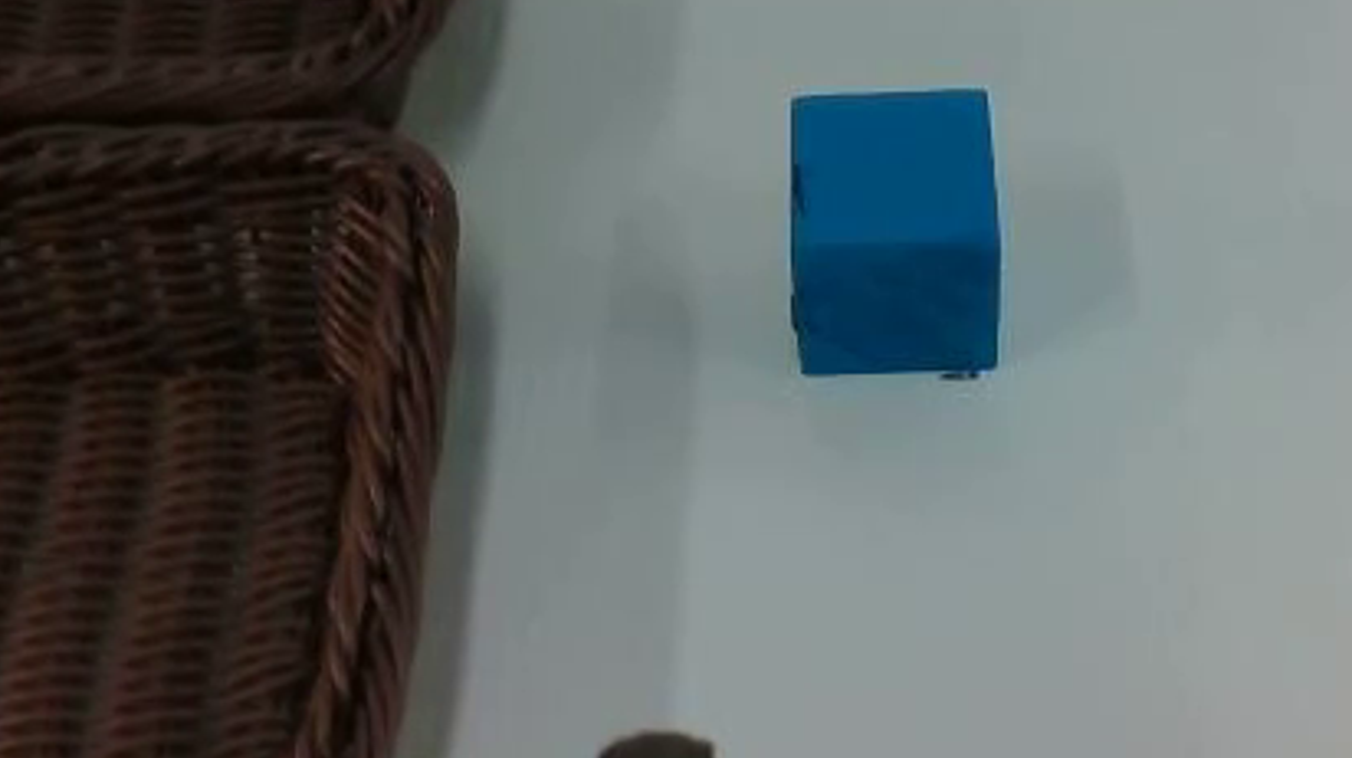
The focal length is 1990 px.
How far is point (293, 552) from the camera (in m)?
0.450
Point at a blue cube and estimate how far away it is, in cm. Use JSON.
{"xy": [890, 228], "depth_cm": 45.3}
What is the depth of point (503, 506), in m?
0.469
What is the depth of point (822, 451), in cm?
47.3
